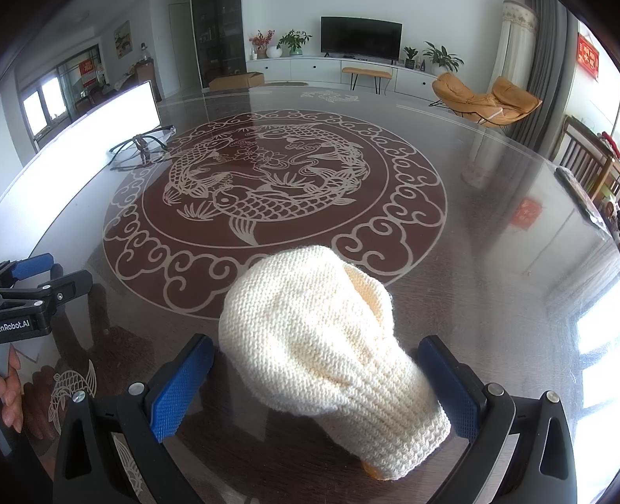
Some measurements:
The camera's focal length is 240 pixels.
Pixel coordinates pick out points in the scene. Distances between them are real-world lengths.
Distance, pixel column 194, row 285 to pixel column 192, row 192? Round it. 0.10 m
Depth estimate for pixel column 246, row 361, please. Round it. 0.08 m
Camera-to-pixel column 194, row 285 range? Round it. 0.13 m
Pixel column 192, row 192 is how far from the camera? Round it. 0.20 m
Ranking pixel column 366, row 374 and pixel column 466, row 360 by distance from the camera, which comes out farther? pixel column 466, row 360
